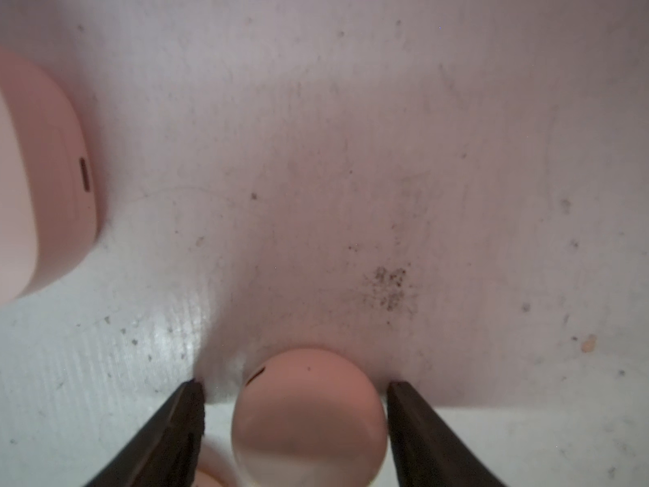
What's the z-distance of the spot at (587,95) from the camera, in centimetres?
Approximately 7.9 centimetres.
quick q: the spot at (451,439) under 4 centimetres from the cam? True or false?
False
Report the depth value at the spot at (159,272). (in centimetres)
Depth: 8.3 centimetres.
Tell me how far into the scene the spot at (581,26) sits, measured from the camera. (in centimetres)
I'd say 7.5 centimetres.
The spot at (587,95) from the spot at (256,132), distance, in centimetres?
Looks like 9.0 centimetres.
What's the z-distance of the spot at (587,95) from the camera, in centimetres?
Close to 7.9 centimetres.
